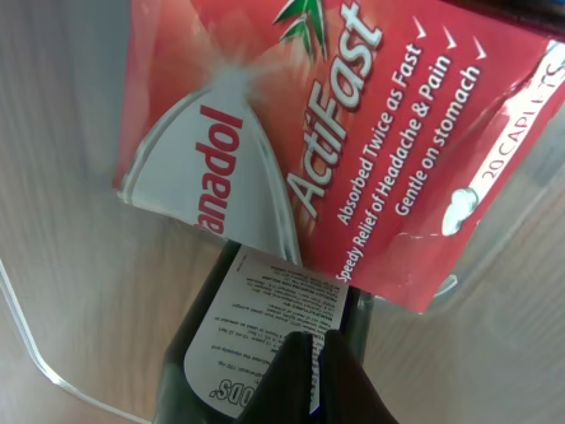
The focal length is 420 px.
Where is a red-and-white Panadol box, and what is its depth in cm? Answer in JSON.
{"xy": [341, 103], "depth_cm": 7.3}
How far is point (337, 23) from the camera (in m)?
0.066
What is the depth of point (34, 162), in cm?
16.4
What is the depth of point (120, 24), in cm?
11.9
